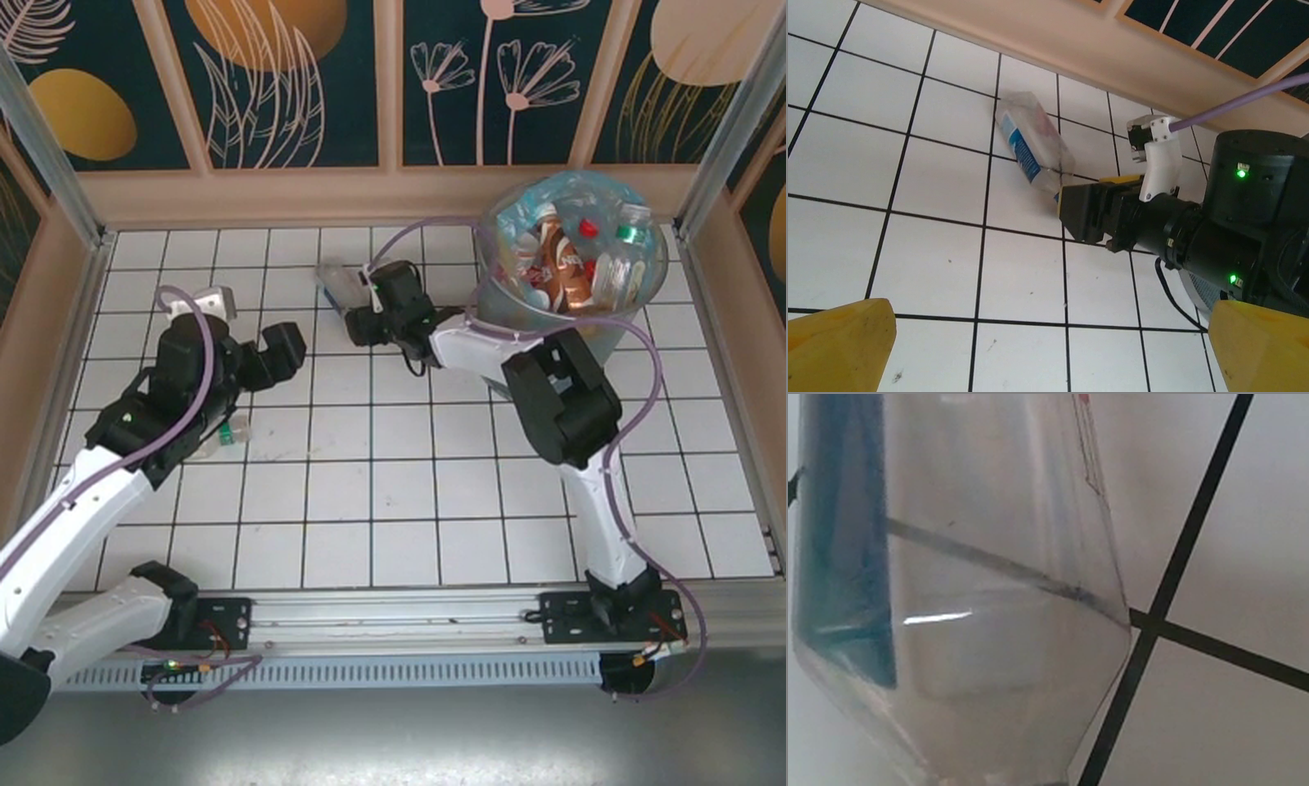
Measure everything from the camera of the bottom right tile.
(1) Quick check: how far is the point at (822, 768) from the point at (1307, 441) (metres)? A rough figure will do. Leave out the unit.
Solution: 0.14
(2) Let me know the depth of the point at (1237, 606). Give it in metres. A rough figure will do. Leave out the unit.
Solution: 0.15
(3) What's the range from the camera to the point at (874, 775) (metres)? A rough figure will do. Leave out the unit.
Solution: 0.14
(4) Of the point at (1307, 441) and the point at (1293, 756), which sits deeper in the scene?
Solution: point at (1307, 441)
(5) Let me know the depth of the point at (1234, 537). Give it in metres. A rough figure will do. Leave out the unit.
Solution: 0.15
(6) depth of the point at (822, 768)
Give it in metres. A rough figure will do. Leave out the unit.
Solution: 0.14
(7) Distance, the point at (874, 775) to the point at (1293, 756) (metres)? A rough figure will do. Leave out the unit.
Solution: 0.09
